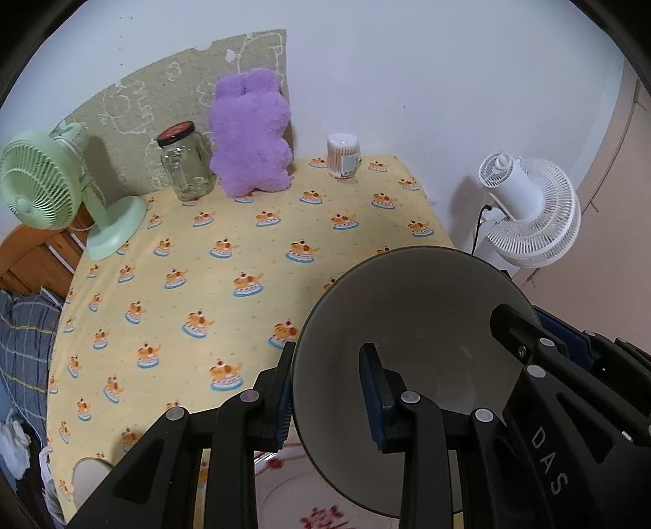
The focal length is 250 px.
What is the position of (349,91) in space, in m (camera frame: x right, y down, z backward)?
(0.040, -0.359, -0.364)

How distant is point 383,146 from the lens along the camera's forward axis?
1.563 feet

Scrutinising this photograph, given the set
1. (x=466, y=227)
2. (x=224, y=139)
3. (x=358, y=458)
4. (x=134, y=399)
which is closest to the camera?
(x=358, y=458)

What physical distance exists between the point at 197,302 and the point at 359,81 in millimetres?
460

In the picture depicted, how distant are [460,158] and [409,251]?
582 mm

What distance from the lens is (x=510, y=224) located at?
0.471 m

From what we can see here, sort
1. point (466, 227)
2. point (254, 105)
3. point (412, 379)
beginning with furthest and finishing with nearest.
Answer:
point (466, 227) > point (254, 105) > point (412, 379)

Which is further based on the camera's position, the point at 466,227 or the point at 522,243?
the point at 466,227

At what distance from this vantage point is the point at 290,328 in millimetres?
274

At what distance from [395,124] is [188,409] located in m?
0.594

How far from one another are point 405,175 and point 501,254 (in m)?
0.313

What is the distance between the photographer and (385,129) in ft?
1.448

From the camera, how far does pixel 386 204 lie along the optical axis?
1.269 ft

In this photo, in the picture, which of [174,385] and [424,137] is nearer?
[174,385]

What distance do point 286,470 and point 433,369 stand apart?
0.141 meters

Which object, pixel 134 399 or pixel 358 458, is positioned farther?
pixel 134 399

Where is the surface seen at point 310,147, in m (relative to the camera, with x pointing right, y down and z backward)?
(-0.036, -0.280, -0.457)

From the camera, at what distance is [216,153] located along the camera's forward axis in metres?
0.351

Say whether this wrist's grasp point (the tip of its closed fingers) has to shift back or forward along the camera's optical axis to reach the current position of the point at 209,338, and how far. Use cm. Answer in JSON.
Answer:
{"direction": "forward", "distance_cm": 13.5}

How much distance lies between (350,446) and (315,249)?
26.7 centimetres

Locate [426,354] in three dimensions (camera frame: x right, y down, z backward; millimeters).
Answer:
(58, 41, -135)

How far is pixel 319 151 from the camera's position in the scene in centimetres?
46.8

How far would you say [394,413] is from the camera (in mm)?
72

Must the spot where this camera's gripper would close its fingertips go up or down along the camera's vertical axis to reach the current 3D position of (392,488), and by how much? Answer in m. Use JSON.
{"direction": "down", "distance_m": 0.061}

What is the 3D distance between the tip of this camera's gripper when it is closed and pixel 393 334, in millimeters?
38

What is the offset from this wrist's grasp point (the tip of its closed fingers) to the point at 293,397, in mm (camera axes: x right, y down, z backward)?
(-13, 8, 44)

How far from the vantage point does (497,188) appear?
0.391 m
